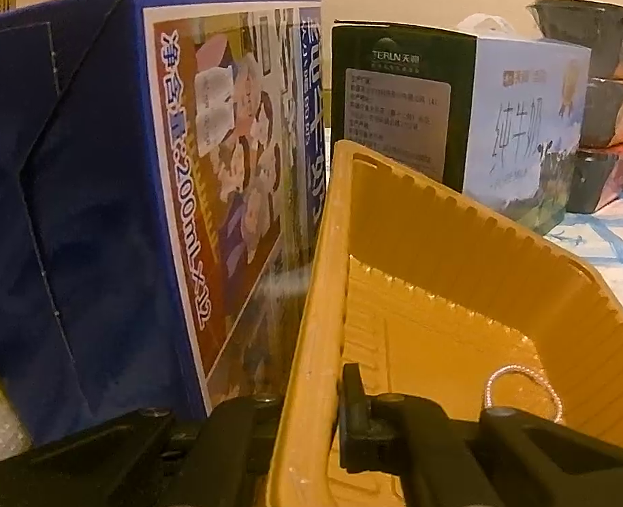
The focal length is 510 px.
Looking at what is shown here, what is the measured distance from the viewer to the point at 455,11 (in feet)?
3.455

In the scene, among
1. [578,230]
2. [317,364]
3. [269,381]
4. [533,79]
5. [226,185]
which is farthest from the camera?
[578,230]

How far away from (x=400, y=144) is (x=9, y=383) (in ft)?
0.929

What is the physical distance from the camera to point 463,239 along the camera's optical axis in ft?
1.042

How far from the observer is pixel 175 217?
13.0 cm

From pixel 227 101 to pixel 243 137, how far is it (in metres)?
0.022

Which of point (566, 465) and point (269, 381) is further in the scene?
point (269, 381)

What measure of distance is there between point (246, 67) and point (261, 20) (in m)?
0.031

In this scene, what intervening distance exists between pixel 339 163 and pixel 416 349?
4.28 inches

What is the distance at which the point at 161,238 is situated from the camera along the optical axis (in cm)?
12.6

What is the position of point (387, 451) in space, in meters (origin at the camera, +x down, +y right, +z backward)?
(0.039, 0.015, -0.093)

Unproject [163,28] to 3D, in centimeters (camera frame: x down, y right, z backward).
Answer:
(-5.5, -3.7, -11.2)

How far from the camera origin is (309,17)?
29.2 cm

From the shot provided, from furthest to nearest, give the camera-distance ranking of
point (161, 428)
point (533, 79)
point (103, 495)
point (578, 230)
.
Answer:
point (578, 230)
point (533, 79)
point (161, 428)
point (103, 495)

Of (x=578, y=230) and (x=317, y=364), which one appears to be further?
(x=578, y=230)

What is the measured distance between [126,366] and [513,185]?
335 mm

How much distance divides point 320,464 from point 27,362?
0.123 meters

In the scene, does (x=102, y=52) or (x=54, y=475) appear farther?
(x=102, y=52)

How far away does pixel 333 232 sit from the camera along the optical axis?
7.47 inches

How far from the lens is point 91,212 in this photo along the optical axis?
0.124 m

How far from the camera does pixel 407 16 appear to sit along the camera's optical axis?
1.070 meters

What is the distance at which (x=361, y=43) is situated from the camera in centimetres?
34.3

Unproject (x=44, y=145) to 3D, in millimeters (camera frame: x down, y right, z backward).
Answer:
(-28, -70, -117)
